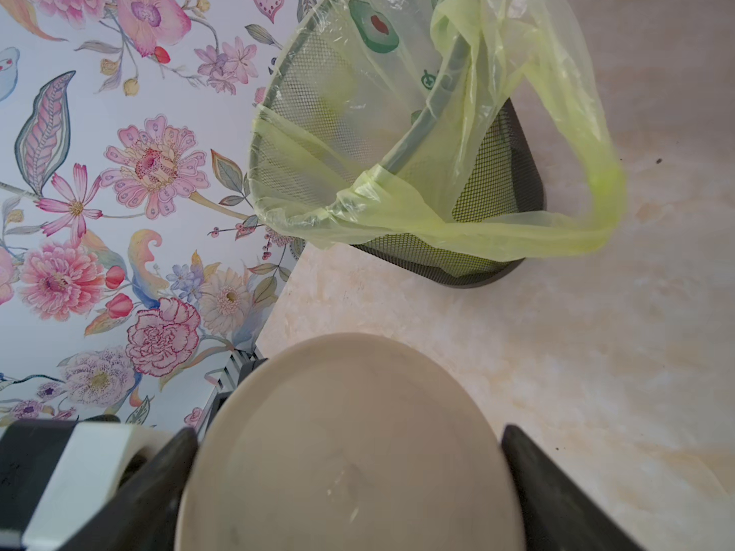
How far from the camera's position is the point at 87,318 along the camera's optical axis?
0.543 metres

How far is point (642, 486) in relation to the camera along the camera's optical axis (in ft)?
0.986

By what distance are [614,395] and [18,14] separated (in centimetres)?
75.7

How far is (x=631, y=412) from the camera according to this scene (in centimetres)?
31.6

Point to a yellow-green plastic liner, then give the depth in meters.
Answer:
(294, 127), 0.349 meters

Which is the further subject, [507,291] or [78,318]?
[78,318]

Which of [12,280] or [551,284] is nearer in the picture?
[551,284]

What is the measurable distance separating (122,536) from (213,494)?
0.065 feet

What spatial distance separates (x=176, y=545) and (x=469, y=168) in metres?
0.221

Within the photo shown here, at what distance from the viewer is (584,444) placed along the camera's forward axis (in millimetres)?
331

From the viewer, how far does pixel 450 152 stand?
8.42 inches

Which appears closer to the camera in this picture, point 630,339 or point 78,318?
point 630,339

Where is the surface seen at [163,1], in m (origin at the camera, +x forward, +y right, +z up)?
(0.446, -0.290, 0.362)

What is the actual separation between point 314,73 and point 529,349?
13.99 inches

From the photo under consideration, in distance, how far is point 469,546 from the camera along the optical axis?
7.9cm

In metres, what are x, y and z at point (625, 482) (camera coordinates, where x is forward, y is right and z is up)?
(0.308, 0.217, -0.163)

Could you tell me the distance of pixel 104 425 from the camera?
98mm

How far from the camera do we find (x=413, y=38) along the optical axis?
0.310 metres
